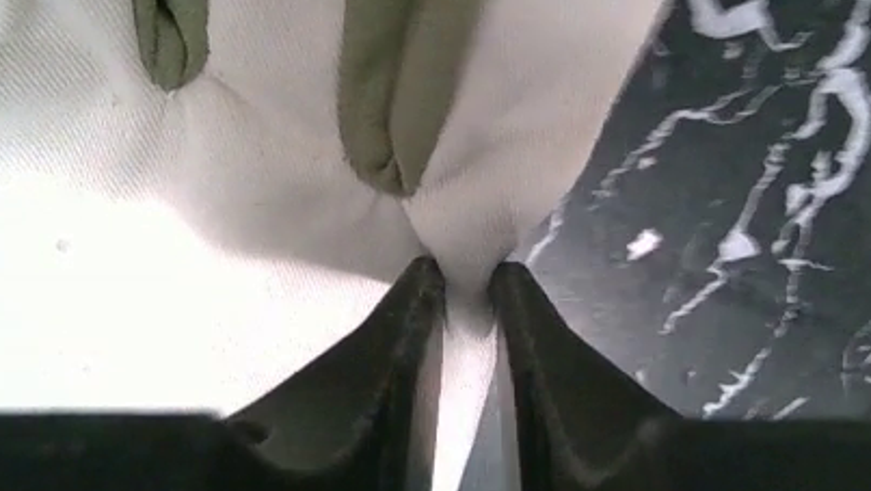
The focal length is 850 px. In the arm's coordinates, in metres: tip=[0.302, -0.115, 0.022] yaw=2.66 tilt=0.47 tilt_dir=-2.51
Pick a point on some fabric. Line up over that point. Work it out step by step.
Fabric: at (87, 187)
Where the gripper would land: (463, 268)
Gap right in the image: about -0.062 m
Gap up in the image: about 0.019 m
Image right, in the arm's axes = (cos(yaw), sin(yaw)) = (cos(2.66), sin(2.66)) = (-0.886, 0.463)
Image up, in the arm's axes = (-sin(yaw), cos(yaw)) = (-0.463, -0.886)
Move = gap right * image right + gap up * image up = -0.062 * (-0.886, 0.463) + 0.019 * (-0.463, -0.886) = (0.046, -0.046) m
Target = tip + move = (0.302, -0.115) + (0.046, -0.046) = (0.348, -0.161) m
Length of the move = sqrt(0.046^2 + (-0.046)^2) = 0.065 m
Lined up before moving (within 0.02 m)? 0.065 >= 0.02, so no
